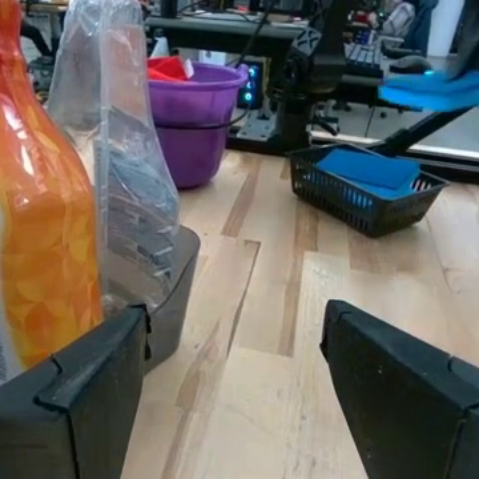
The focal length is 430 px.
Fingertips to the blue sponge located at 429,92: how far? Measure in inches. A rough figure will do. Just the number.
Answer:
15
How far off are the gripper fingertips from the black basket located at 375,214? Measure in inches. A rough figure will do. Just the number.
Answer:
15
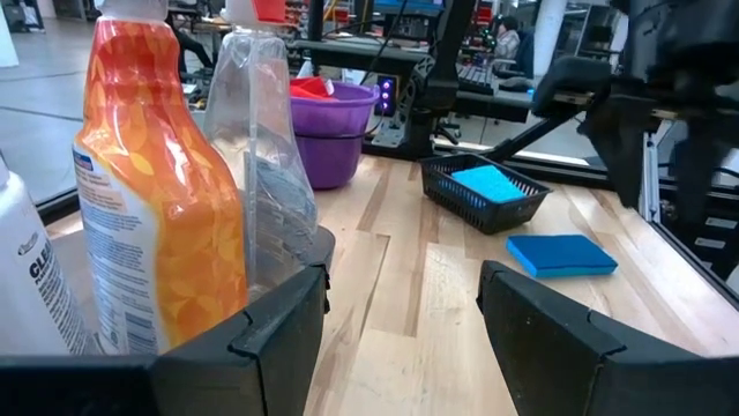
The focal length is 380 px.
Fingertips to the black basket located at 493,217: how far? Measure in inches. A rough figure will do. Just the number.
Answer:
15
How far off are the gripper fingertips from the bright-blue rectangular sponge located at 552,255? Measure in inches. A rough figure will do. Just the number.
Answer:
15
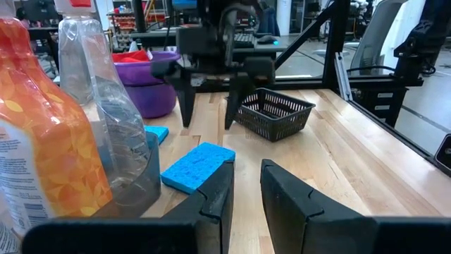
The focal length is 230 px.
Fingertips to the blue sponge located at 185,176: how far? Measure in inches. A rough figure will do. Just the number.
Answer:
9
